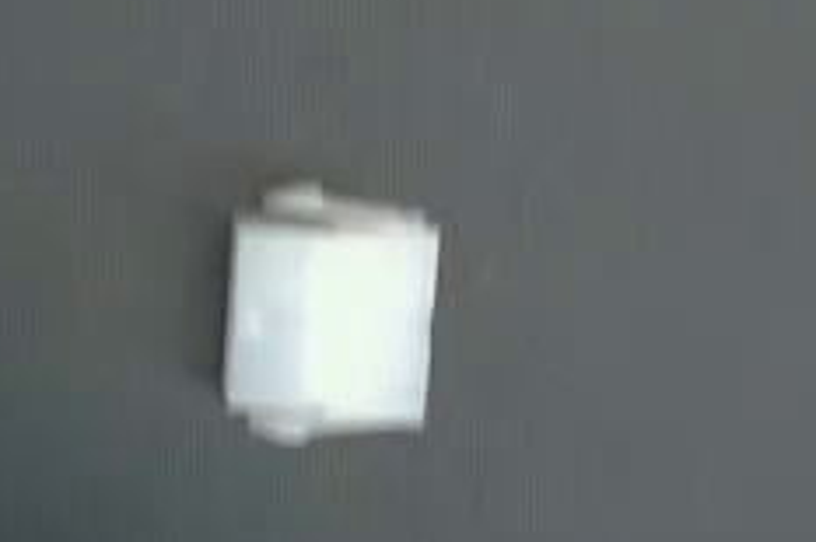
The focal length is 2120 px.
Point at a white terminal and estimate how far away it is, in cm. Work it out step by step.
Pixel: (327, 354)
Opposite edges: (323, 434), (339, 201)
Span in pixels = √((339 − 323)² + (434 − 201)²) = 234 px
Actual span ≈ 2.9 cm
Distance from the camera = focal length × actual span ÷ span in pixels = 2120 × 2.9 ÷ 234 = 26.3 cm
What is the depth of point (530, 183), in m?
0.263
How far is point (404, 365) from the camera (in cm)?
25.5
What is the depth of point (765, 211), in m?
0.268
